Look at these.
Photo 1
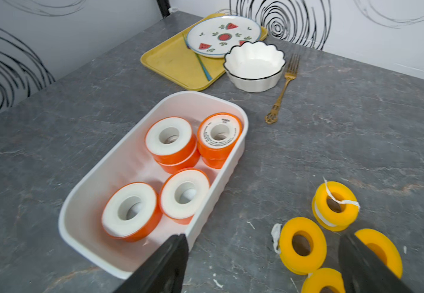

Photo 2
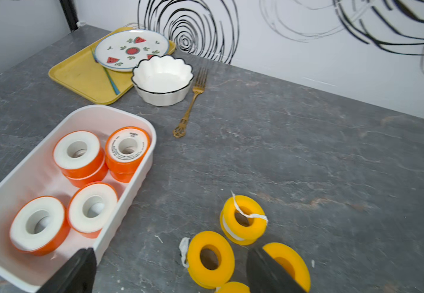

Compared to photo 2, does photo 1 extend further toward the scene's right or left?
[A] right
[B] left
[B] left
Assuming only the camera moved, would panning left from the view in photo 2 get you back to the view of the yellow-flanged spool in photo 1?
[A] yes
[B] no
[A] yes
